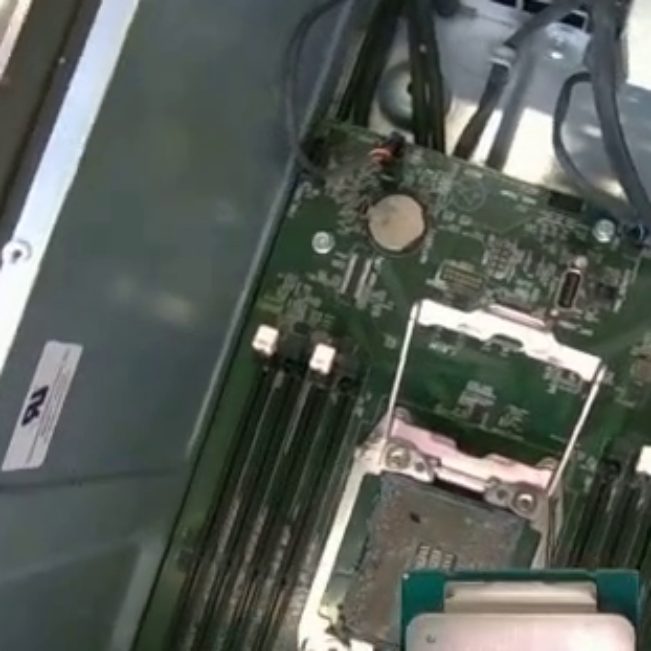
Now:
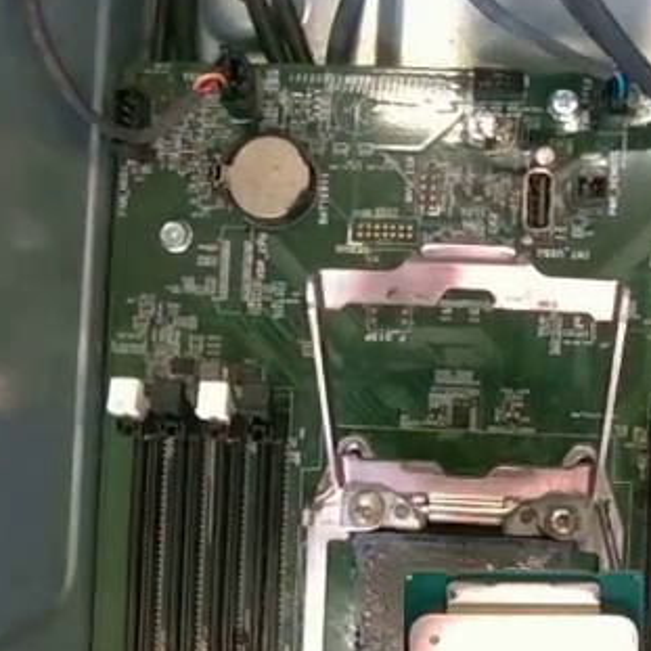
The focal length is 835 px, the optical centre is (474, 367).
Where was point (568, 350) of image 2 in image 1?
[560, 393]
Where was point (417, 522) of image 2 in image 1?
[428, 477]
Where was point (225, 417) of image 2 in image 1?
[326, 371]
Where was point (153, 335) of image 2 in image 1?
[289, 303]
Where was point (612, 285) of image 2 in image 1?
[597, 361]
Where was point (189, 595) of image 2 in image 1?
[262, 482]
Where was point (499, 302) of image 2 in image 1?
[524, 349]
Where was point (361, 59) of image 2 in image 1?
[477, 158]
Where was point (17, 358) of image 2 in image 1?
[212, 296]
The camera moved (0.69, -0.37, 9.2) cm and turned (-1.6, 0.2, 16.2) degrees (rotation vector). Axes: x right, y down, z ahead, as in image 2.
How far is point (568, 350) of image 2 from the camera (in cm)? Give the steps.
Match in image 1: (560, 393)
Lens distortion: small
With the camera's turn undone = (560, 393) rotated by (1.6, -0.2, -16.2) degrees = (558, 345)
Shift in x = 558 − 568 = -10 px
Pixels from centre = 558 − 474 = 84 px
Depth = (focal length × move right − pixels from centre × move ahead) / shift = (835 × 0.69 − 84 × 9.2) / (-10) = (576.15 − 772.8) / (-10) = -196.65 / (-10) = 19.7 cm
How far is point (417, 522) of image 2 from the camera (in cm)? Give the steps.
Match in image 1: (428, 477)
Lens distortion: small
With the camera's turn undone = (428, 477) rotated by (1.6, -0.2, -16.2) degrees = (454, 463)
Shift in y = 463 − 522 = -59 px
Pixels from centre = 463 − 367 = 96 px
Depth = (focal length × move down − pixels from centre × move ahead) / shift = (835 × (-0.37) − 96 × 9.2) / (-59) = (-308.95 − 883.2) / (-59) = -1192.15 / (-59) = 20.2 cm
